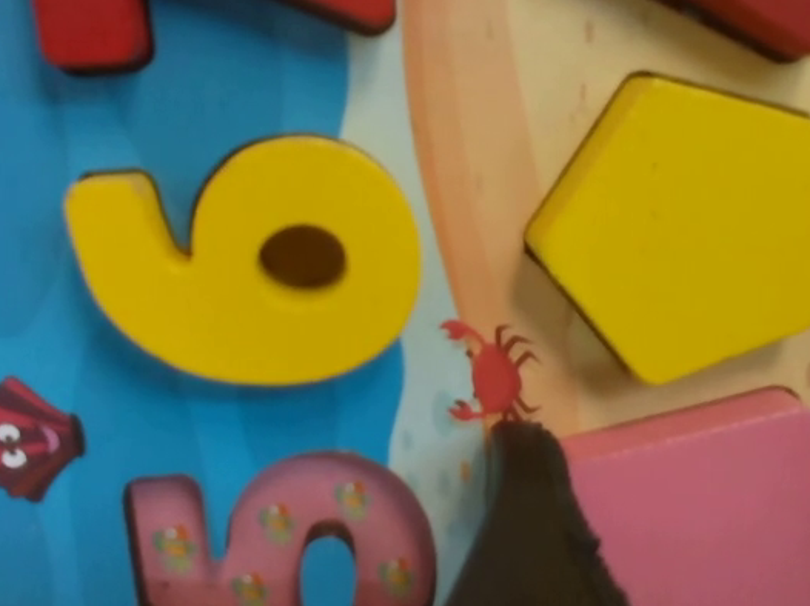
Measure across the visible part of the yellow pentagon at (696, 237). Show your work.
Actual span ~ 3.3 cm
Edge pixels: (617, 357), (783, 109)
Apparent span = sqrt((783 - 617)**2 + (357 - 109)**2) = 298 px
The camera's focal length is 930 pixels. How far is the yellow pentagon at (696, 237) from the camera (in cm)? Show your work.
Depth = focal length * actual span / apparent span = 930 * 3.3 / 298 = 10.3 cm
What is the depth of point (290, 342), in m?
0.11
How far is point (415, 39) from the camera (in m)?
0.11
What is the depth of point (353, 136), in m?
0.11
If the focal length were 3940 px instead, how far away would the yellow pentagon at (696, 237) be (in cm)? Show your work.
Depth = focal length * actual span / apparent span = 3940 * 3.3 / 298 = 43.6 cm
